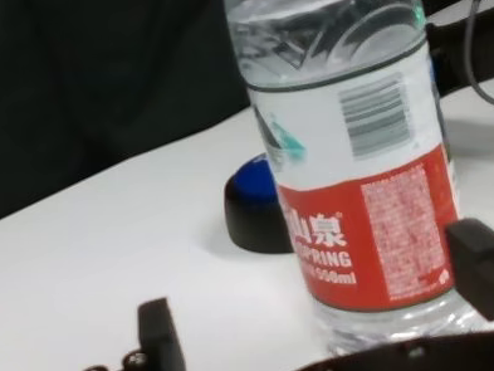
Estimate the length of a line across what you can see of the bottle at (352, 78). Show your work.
Physical size ≈ 6.1 cm
Endpoints: (250, 98), (430, 64)
Size in pixels = √((430 − 250)² + (98 − 64)²) = 183 px
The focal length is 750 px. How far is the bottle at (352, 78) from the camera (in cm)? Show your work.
Distance from the camera = focal length × physical size ÷ size in pixels = 750 × 6.1 ÷ 183 = 25.0 cm
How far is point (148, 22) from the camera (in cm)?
62.7
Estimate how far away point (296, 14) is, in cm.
24.4
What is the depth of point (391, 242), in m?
0.266
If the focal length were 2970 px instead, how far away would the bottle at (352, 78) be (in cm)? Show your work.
Distance from the camera = focal length × physical size ÷ size in pixels = 2970 × 6.1 ÷ 183 = 99.0 cm
